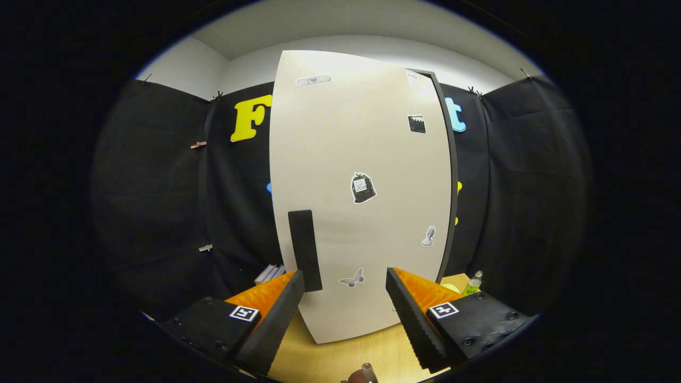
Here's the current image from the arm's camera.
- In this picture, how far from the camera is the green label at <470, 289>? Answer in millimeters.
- 436 mm.
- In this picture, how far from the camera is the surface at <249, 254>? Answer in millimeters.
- 793 mm.
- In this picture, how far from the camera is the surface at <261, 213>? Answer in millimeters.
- 782 mm.
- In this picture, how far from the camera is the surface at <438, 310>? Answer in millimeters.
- 64 mm.
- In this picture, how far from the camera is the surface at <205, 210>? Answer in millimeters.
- 720 mm.
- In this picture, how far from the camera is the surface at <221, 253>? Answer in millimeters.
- 740 mm.
